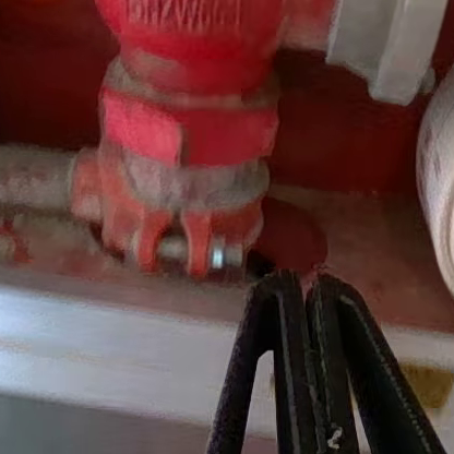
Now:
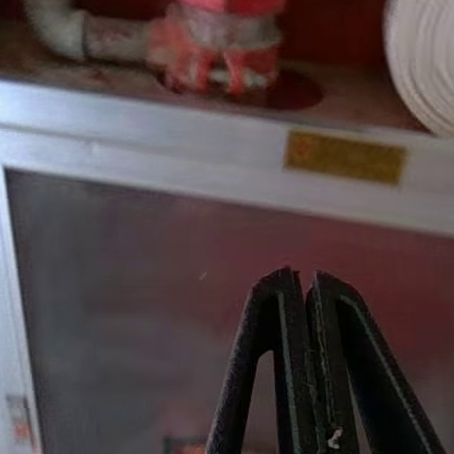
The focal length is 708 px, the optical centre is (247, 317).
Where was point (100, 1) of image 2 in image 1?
[11, 114]
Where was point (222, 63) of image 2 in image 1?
[178, 231]
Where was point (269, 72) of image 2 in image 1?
[247, 235]
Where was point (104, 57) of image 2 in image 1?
[10, 205]
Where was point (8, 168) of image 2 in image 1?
out of view
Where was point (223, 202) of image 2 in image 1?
[184, 418]
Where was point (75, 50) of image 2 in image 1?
out of view
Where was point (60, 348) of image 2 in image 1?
out of view
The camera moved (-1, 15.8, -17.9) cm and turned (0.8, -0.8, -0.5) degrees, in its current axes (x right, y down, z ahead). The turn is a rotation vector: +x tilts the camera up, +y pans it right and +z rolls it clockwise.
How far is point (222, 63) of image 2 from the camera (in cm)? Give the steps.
Same point in image 1: (178, 231)
Lens distortion: small
Without the rotation = (178, 231) rotated by (-0.8, 0.8, 0.5) degrees = (189, 241)
Shift in y = 241 - 63 = 178 px
Pixels from centre = 241 - 317 = -76 px
Depth = (focal length · move down - pixels from centre · move ahead) / shift = (708 · 15.8 - (-76) · (-17.9)) / 178 = (11186.4 - 1360.4) / 178 = 9826 / 178 = 55.2 cm
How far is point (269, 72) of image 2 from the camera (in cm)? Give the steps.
Same point in image 1: (247, 235)
Lens distortion: small
Without the rotation = (247, 235) rotated by (-0.8, 0.8, 0.5) degrees = (258, 245)
Shift in y = 245 - 72 = 173 px
Pixels from centre = 245 - 317 = -72 px
Depth = (focal length · move down - pixels from centre · move ahead) / shift = (708 · 15.8 - (-72) · (-17.9)) / 173 = (11186.4 - 1288.8) / 173 = 9897.6 / 173 = 57.2 cm
